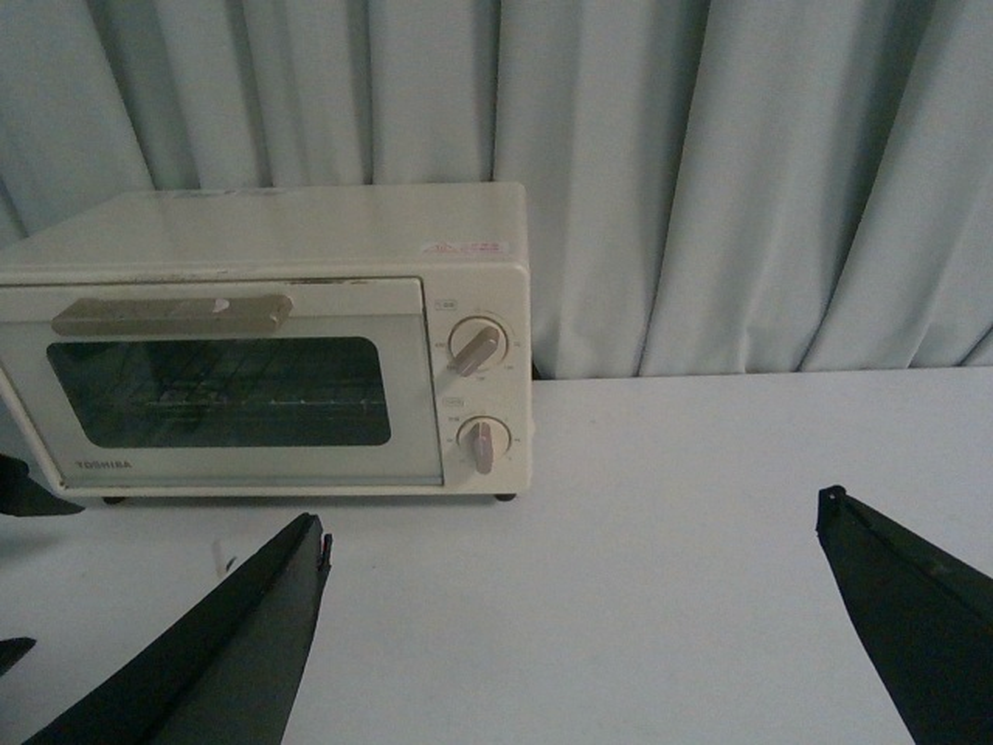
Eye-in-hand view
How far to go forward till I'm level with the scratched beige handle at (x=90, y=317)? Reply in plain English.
Along where the gripper points, the separation between its tips and the scratched beige handle at (x=90, y=317) is 25.0 centimeters.
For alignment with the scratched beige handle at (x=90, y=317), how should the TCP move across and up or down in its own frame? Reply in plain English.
Aligning the claw with the scratched beige handle at (x=90, y=317) in the gripper's own frame takes 24.5 centimeters left and 7.7 centimeters down.
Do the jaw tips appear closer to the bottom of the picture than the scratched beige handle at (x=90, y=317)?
Yes.
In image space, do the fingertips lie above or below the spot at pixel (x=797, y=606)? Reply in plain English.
In the camera image, the fingertips are above the spot at pixel (x=797, y=606).
